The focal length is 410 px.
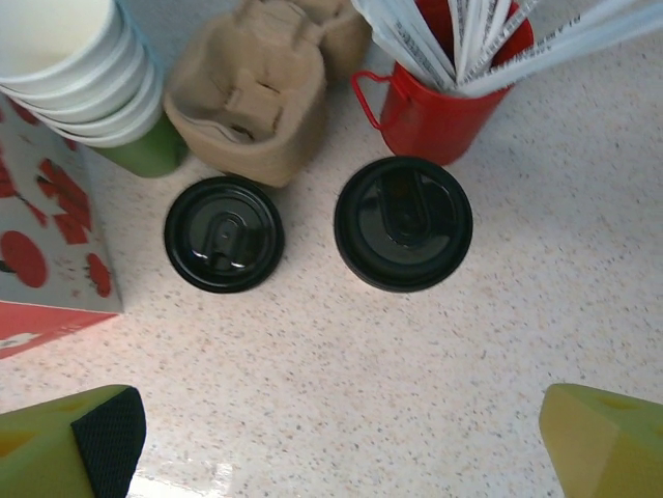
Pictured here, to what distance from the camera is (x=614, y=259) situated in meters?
0.36

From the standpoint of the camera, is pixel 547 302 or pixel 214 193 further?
pixel 547 302

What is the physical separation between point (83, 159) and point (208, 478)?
0.31 meters

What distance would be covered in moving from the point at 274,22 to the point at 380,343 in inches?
10.47

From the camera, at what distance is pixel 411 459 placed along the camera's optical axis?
332mm

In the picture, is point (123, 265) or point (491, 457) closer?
point (491, 457)

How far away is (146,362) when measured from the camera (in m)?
0.35

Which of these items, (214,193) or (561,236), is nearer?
(214,193)

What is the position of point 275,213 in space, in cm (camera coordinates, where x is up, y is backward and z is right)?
(3.1, -31.6, -4.5)

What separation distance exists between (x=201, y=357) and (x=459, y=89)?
0.980ft

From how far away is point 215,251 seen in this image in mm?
322

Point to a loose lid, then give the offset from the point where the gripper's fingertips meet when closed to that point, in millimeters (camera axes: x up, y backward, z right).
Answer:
[223, 233], offset (50, -230, -89)

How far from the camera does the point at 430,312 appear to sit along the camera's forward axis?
356mm

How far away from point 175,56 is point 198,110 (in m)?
0.15

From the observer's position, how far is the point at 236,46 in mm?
306

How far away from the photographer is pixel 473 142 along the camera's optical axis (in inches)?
15.26

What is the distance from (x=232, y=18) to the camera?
0.967 ft

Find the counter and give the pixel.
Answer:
(414,363)

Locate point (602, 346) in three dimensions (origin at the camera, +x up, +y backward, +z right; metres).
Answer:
(-0.081, -0.351, 0.235)

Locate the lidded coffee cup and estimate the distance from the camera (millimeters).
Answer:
(404, 222), 247 millimeters
